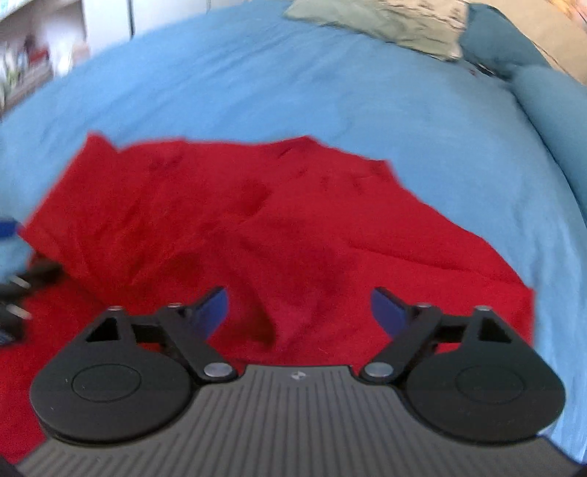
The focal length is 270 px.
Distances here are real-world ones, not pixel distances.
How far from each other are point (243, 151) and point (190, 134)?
82 millimetres

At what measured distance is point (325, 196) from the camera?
0.259 meters

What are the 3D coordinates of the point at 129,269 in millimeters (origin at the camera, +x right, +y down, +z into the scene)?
(-131, 24, 182)

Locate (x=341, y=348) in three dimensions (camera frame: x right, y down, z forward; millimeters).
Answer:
(29, 76, 176)

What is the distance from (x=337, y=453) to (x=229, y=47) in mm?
743

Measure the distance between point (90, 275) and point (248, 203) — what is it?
15.2 cm

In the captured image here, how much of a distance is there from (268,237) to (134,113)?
0.303 meters

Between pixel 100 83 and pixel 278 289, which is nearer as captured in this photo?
pixel 278 289

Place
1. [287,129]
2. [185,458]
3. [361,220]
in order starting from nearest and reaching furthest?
[185,458] → [361,220] → [287,129]

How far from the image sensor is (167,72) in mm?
418

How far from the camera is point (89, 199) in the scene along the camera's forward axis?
21.4 cm

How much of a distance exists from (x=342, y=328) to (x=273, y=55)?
60.5 cm

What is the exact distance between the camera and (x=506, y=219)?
297 millimetres

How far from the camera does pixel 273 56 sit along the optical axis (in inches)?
20.84

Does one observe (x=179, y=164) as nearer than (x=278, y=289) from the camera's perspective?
No

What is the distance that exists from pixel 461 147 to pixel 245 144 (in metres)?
0.362

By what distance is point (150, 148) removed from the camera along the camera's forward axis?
0.270 metres

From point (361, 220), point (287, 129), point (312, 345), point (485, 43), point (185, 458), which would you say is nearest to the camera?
point (185, 458)

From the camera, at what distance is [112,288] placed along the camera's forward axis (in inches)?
6.72

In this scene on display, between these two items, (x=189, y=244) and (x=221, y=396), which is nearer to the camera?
(x=221, y=396)

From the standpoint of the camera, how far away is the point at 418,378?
0.054m

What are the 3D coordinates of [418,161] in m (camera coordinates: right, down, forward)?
(0.162, -0.104, 0.336)

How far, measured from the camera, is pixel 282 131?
0.327 metres
